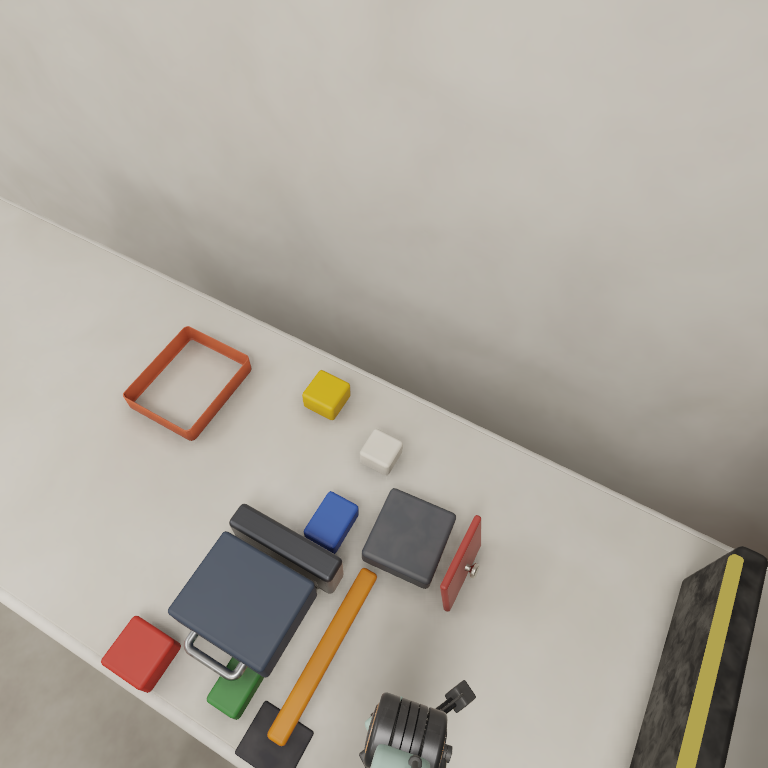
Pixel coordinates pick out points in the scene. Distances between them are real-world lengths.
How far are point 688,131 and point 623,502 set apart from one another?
0.708m

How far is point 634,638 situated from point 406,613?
415 millimetres

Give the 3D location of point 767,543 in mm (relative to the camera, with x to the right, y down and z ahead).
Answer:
(1160, 482, 1854)

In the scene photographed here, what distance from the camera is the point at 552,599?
45.08 inches

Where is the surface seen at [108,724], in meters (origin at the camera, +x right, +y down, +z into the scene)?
(-0.810, 1.001, 1.802)

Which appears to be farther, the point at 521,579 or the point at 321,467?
the point at 321,467

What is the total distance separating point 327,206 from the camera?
169.2 cm

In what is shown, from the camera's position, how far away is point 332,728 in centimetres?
102.3

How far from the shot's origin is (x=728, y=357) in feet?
4.586

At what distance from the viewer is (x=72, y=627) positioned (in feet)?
3.595

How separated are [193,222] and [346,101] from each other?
91.3cm

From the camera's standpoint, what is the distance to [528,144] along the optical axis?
4.078ft

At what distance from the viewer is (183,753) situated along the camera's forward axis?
5.801ft

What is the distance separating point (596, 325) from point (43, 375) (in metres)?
1.308

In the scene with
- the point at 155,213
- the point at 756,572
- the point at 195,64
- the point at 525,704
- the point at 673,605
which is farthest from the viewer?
the point at 155,213

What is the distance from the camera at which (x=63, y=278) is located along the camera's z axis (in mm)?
1525

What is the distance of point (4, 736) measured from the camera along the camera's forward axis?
70.01 inches

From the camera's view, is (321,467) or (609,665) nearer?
(609,665)

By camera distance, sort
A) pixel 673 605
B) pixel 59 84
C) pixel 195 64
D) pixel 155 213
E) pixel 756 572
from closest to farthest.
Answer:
pixel 756 572 → pixel 673 605 → pixel 195 64 → pixel 59 84 → pixel 155 213

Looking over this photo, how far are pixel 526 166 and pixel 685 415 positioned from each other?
2.628 ft

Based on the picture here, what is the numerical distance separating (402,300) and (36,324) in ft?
3.178

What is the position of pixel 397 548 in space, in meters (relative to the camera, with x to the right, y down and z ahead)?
(0.025, 0.307, 1.142)

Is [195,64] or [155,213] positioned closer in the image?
[195,64]
